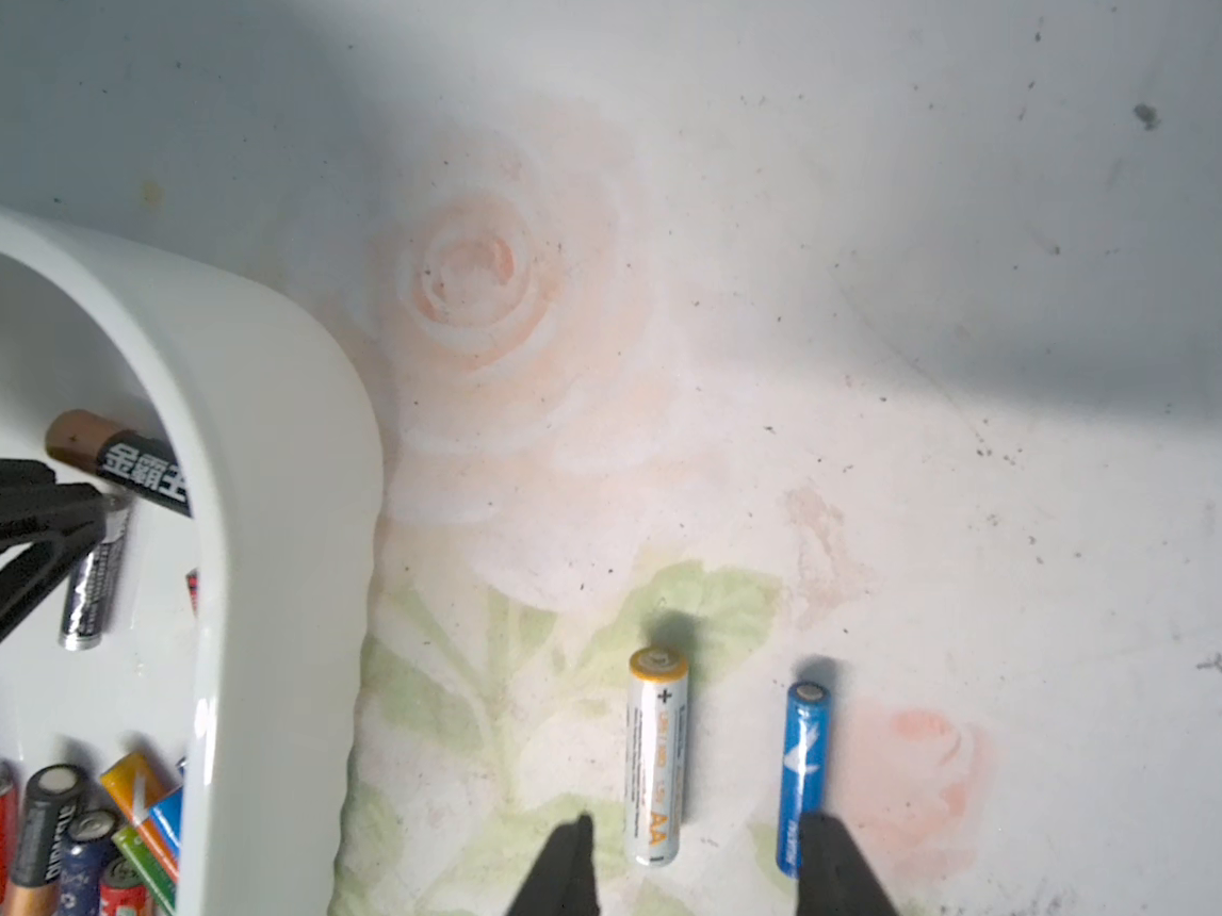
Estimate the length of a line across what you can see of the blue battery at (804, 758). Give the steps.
Actual size ≈ 4.4 cm
Edges: (796, 876), (810, 679)
Size in the image = √((810 − 796)² + (876 − 679)²) = 197 px
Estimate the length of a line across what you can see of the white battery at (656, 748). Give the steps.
Actual size ≈ 5.1 cm
Edges: (653, 866), (659, 646)
Size in the image = √((659 − 653)² + (866 − 646)²) = 220 px
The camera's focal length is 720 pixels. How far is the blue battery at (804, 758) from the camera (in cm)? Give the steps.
Distance = focal length × actual size ÷ size in the image = 720 × 4.4 ÷ 197 = 16.1 cm
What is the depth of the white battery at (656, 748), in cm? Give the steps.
Distance = focal length × actual size ÷ size in the image = 720 × 5.1 ÷ 220 = 16.7 cm
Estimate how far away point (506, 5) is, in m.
0.159
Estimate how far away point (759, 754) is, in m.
0.179
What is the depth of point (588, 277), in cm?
16.6
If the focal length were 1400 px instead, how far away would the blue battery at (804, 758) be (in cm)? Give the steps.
Distance = focal length × actual size ÷ size in the image = 1400 × 4.4 ÷ 197 = 31.3 cm
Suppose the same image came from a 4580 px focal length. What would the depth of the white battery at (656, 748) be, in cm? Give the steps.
Distance = focal length × actual size ÷ size in the image = 4580 × 5.1 ÷ 220 = 106.2 cm
